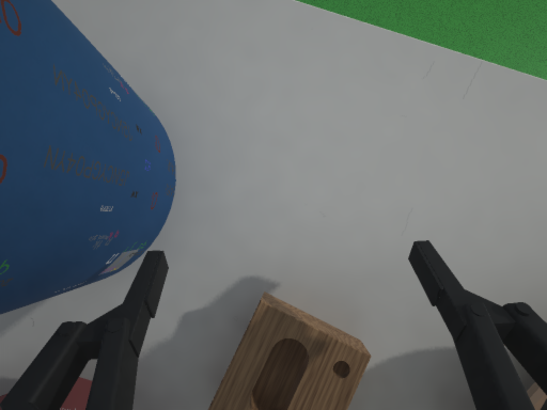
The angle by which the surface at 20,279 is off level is 87 degrees.
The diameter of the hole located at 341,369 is 8 millimetres.
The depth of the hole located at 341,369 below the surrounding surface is 4 millimetres.
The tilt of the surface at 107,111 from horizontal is 87 degrees.
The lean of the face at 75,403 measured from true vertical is 0 degrees.
